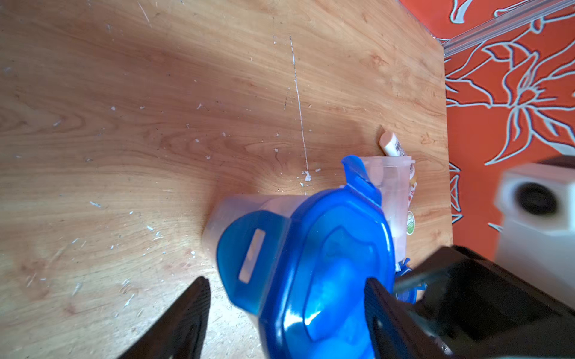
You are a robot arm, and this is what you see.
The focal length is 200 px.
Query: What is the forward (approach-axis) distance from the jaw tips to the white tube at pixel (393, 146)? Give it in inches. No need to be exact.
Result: About 11 in
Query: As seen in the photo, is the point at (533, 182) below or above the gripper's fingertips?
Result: Above
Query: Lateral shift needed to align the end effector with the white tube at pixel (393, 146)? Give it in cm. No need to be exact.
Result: 18 cm to the right
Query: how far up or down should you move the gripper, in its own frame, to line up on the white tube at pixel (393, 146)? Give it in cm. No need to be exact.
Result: 3 cm down
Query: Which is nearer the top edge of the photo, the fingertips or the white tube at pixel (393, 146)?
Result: The white tube at pixel (393, 146)
